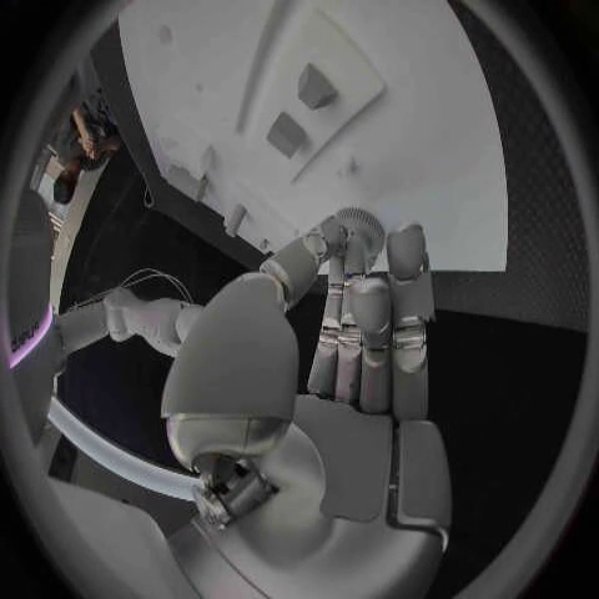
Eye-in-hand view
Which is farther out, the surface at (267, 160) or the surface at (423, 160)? The surface at (267, 160).
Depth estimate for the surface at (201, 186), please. 20.2 cm.
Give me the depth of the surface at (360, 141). 9.3 cm.
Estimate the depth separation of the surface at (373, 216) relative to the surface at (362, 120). 6.7 cm.
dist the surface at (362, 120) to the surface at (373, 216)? 7.9 cm.
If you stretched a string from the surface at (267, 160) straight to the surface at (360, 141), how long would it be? 8.8 cm.
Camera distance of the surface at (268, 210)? 20.8 cm.
